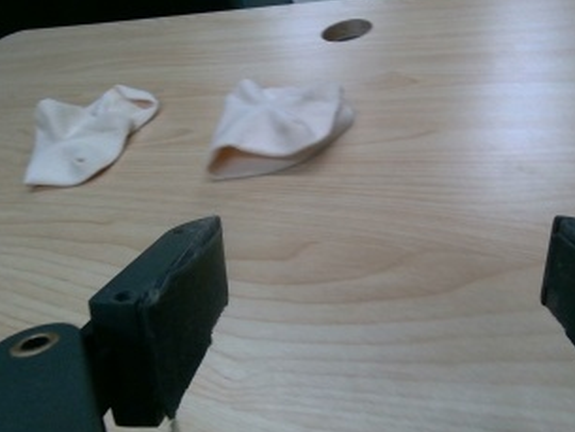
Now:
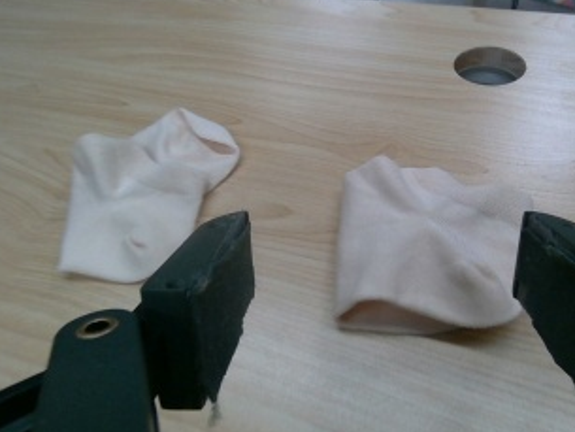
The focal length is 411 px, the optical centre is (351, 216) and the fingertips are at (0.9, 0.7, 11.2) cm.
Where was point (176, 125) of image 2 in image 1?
[114, 97]
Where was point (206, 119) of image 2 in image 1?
[135, 89]
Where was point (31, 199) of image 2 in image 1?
[6, 156]
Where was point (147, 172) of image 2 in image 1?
[89, 122]
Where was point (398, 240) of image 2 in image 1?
[246, 117]
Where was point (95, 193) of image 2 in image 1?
[51, 138]
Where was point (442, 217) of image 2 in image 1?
[279, 104]
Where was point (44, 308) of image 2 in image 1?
[13, 209]
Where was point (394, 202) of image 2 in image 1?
[249, 101]
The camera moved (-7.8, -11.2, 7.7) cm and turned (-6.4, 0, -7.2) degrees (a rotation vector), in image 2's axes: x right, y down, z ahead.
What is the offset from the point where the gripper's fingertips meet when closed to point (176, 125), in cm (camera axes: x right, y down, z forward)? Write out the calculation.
Match in image 1: (114, 97)
Lens distortion: small
With the camera's turn undone = (114, 97) rotated by (6.4, 0, 7.2) degrees = (124, 15)
Disparity in y = 15 - 125 = -110 px
Pixels from centre = 15 - 216 = -201 px
Depth = (focal length · move down - pixels from centre · move ahead) / disparity = (411 · (-11.2) - (-201) · 7.7) / (-110) = (-4603.2 - (-1547.7)) / (-110) = -3055.5 / (-110) = 27.8 cm
Right of the camera = (x - centre x) · depth / focal length = (176 - 351) · 27.8 / 411 = -11.8 cm
Down from the camera = (y - centre y) · depth / focal length = (125 - 216) · 27.8 / 411 = -6.2 cm
Offset = (right, down, depth) - fingertips = (-11.8, -6.2, 27.8) - (0.9, 0.7, 11.2) = (-12.7, -6.9, 16.6) cm
Would closing now pinch that exact spot? no
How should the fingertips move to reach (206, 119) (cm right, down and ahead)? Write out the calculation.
Match in image 1: (135, 89)
Lens distortion: small
With the camera's turn undone = (135, 89) rotated by (6.4, 0, 7.2) degrees = (146, 9)
Disparity in y = 9 - 119 = -110 px
Pixels from centre = 9 - 216 = -207 px
Depth = (focal length · move down - pixels from centre · move ahead) / disparity = (411 · (-11.2) - (-207) · 7.7) / (-110) = (-4603.2 - (-1593.9)) / (-110) = -3009.3 / (-110) = 27.4 cm
Right of the camera = (x - centre x) · depth / focal length = (206 - 351) · 27.4 / 411 = -9.7 cm
Down from the camera = (y - centre y) · depth / focal length = (119 - 216) · 27.4 / 411 = -6.5 cm
Offset = (right, down, depth) - fingertips = (-9.7, -6.5, 27.4) - (0.9, 0.7, 11.2) = (-10.6, -7.2, 16.2) cm
Would closing now pinch that exact spot? no
